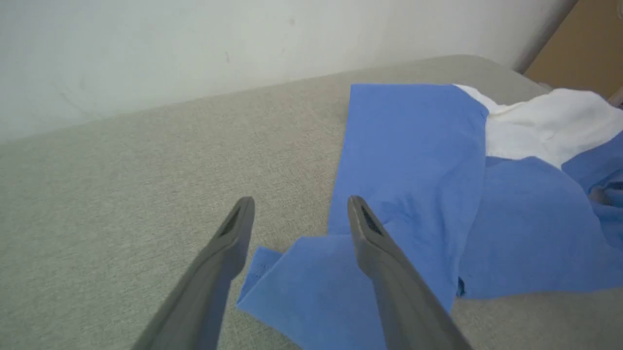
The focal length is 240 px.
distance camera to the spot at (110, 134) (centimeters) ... 27
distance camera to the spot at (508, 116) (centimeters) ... 23
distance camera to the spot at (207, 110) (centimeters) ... 30
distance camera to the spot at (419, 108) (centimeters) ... 25
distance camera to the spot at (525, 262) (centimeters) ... 17
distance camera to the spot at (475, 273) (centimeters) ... 17
